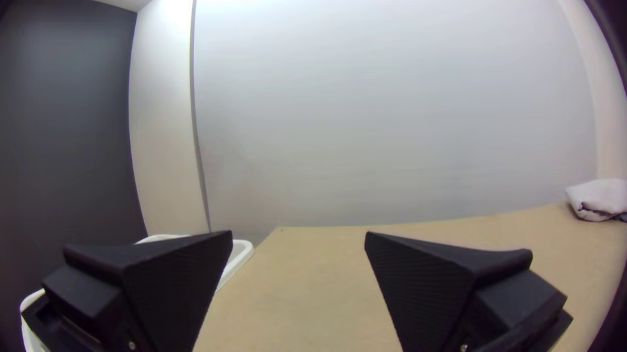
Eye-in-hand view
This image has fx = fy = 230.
<question>If I'm looking through this camera, how far away is the spot at x=211, y=268? Answer in cm. Digits only.</question>
<answer>8.3</answer>
<question>Camera-to-spot at x=138, y=278 range? Answer in cm. Digits only.</question>
<answer>4.3</answer>
<question>What is the depth value of the spot at x=413, y=15? Answer in cm. Digits only.</question>
<answer>49.6</answer>
<question>Looking at this photo, is the spot at x=243, y=179 farther from the camera than the spot at x=486, y=152? Answer yes or no.</question>
<answer>Yes</answer>
<question>How far away does the spot at x=148, y=26 sit from the point where this was shot? Answer in cm. Digits only.</question>
<answer>82.4</answer>
<question>Guess how far the spot at x=326, y=42 is from the lens. Answer in cm. Digits only.</question>
<answer>60.4</answer>
